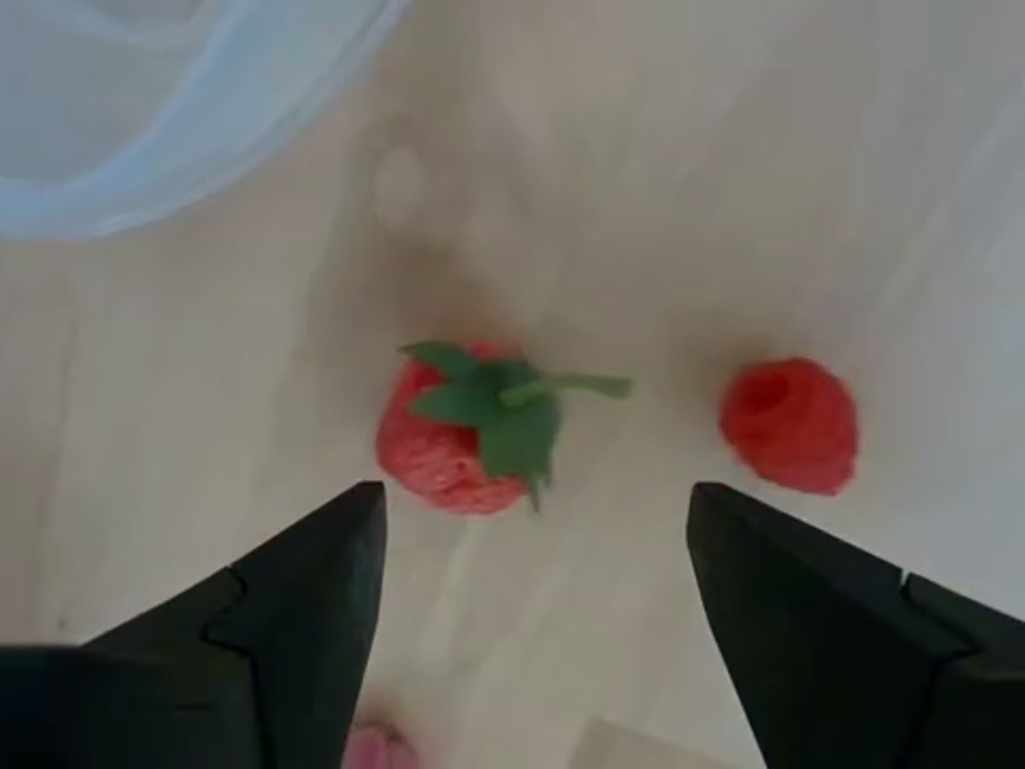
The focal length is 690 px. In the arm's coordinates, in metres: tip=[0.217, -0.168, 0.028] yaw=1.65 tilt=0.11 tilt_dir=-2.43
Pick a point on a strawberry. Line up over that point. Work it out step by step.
Strawberry: at (462, 430)
Where the gripper would land: (519, 476)
Offset right in the picture ≈ -0.010 m
Offset up in the picture ≈ 0.009 m
Picture right, in the arm's axes = (cos(yaw), sin(yaw)) = (cos(1.65), sin(1.65)) = (-0.079, 0.997)
Picture up, in the arm's axes = (-sin(yaw), cos(yaw)) = (-0.997, -0.079)
Move = offset right * picture right + offset up * picture up = -0.010 * (-0.079, 0.997) + 0.009 * (-0.997, -0.079) = (-0.008, -0.011) m
New position = tip + move = (0.217, -0.168) + (-0.008, -0.011) = (0.209, -0.179) m
Length of the move = sqrt((-0.008)^2 + (-0.011)^2) = 0.014 m
Lined up before the move (within 0.02 m)? 0.014 < 0.02, so yes
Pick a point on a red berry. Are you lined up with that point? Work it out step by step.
Red berry: at (791, 424)
Where the gripper would land: (519, 476)
Offset right in the picture ≈ 0.049 m
Offset up in the picture ≈ 0.009 m
Picture right, in the arm's axes = (cos(yaw), sin(yaw)) = (cos(1.65), sin(1.65)) = (-0.079, 0.997)
Picture up, in the arm's axes = (-sin(yaw), cos(yaw)) = (-0.997, -0.079)
Move = offset right * picture right + offset up * picture up = 0.049 * (-0.079, 0.997) + 0.009 * (-0.997, -0.079) = (-0.013, 0.048) m
New position = tip + move = (0.217, -0.168) + (-0.013, 0.048) = (0.204, -0.120) m
Length of the move = sqrt((-0.013)^2 + 0.048^2) = 0.050 m
Lined up (within 0.02 m)? 0.050 >= 0.02, so no
